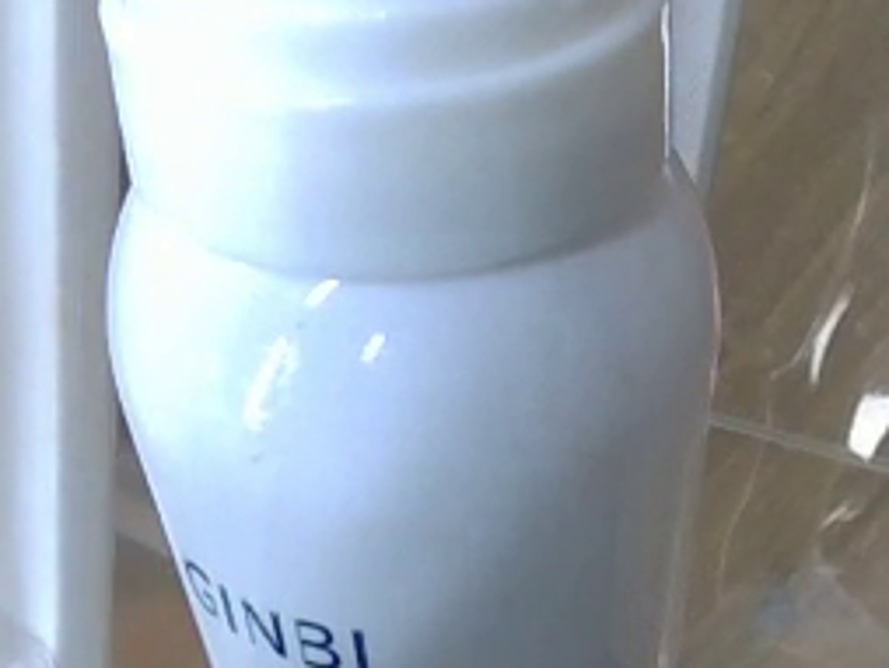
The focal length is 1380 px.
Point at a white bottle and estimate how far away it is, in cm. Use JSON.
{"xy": [411, 260], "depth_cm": 7.5}
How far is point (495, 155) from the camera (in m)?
0.07
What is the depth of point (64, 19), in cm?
12.7
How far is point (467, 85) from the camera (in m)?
0.07
